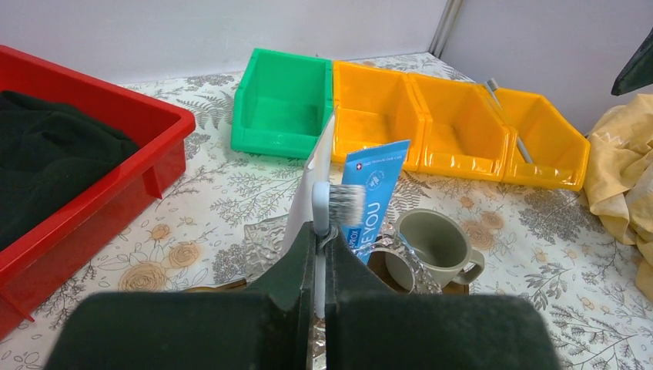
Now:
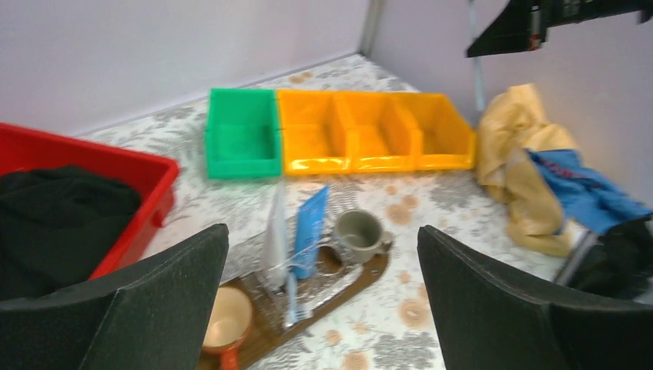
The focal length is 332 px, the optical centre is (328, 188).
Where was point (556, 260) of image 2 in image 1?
out of view
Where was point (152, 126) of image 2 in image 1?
[182, 87]
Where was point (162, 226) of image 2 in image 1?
[160, 197]
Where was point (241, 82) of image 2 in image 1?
hidden
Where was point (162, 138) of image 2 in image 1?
[189, 101]
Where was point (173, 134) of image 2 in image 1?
[203, 99]
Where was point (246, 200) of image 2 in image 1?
[276, 183]
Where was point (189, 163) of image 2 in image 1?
[214, 131]
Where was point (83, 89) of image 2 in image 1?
[110, 30]
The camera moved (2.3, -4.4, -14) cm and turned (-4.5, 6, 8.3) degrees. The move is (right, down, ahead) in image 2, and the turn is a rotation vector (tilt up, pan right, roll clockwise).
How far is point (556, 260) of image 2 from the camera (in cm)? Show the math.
Same point in image 1: out of view, so can't triangulate
Estimated depth ≈ 53.9 cm
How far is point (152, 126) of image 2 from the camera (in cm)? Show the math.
Same point in image 1: (182, 87)
Lens distortion: small
With the camera's turn undone = (182, 87) rotated by (4.5, -6, -8.3) degrees = (117, 78)
Parallax in y = 78 − 126 = -48 px
Pixels from centre = 78 − 188 = -110 px
Depth = (focal length × move down − pixels from centre × move ahead) / parallax = (332 × (-4.4) − (-110) × (-14)) / (-48) = (-1460.8 − 1540) / (-48) = -3000.8 / (-48) = 62.5 cm
